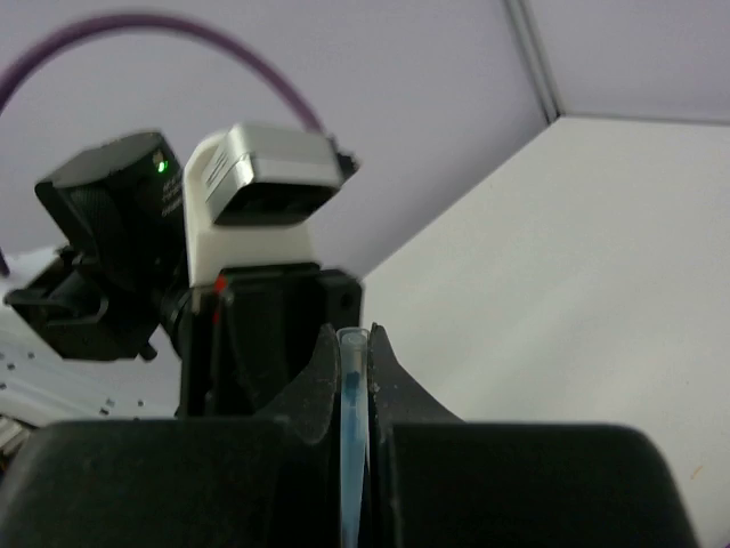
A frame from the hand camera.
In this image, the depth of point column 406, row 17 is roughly 70.5 centimetres.
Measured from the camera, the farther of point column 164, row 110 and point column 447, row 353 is point column 164, row 110.
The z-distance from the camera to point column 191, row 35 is 60.2 centimetres.
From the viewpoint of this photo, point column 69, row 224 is 21.4 centimetres away.
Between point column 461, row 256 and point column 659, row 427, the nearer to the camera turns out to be point column 659, row 427.
